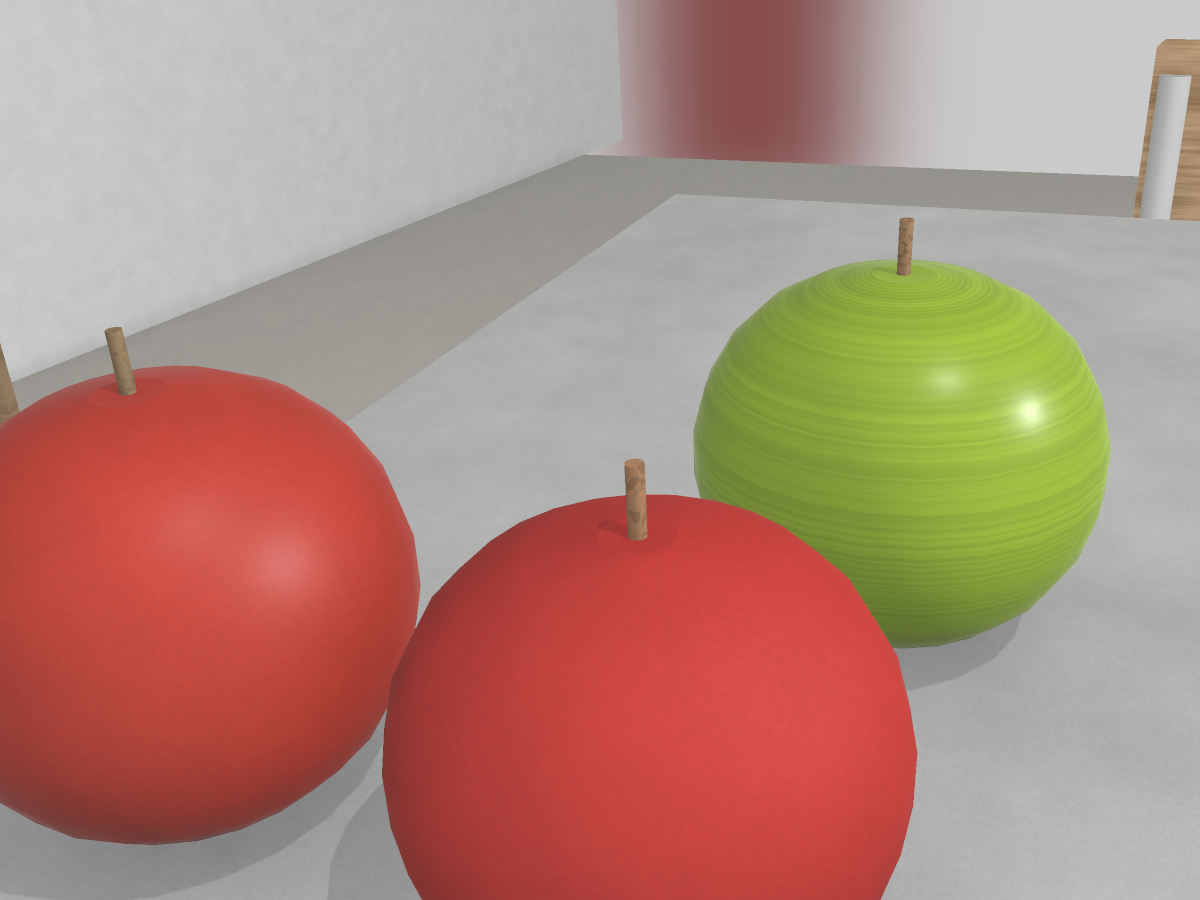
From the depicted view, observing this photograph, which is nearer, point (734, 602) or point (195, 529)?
point (734, 602)

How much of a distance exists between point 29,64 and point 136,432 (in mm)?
3008

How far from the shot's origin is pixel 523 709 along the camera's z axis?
0.14m

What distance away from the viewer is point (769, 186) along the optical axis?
4.22 meters

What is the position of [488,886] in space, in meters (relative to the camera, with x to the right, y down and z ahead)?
(-0.013, 0.050, 0.137)

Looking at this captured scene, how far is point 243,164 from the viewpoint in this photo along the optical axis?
3.36m

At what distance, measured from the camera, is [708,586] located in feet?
0.47

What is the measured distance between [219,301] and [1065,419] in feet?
11.09

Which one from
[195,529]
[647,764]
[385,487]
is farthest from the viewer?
[385,487]

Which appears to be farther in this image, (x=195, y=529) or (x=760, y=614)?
(x=195, y=529)

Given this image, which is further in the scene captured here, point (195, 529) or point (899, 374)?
point (899, 374)

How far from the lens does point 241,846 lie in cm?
19.9

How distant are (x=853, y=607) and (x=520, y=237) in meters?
3.72

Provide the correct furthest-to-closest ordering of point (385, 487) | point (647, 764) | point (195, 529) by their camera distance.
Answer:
1. point (385, 487)
2. point (195, 529)
3. point (647, 764)

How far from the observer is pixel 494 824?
0.14m

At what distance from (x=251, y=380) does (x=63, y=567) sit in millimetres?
47

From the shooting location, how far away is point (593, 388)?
0.37 metres

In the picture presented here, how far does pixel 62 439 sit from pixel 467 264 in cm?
344.4

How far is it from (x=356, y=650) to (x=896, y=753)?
8.1 cm

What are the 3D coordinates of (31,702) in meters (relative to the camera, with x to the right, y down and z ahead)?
(-0.077, 0.034, 0.163)

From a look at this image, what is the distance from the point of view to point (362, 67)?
369.4 cm

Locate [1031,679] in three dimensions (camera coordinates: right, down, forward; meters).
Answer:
(0.082, 0.043, 0.228)

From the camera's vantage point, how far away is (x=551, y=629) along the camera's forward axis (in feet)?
0.46
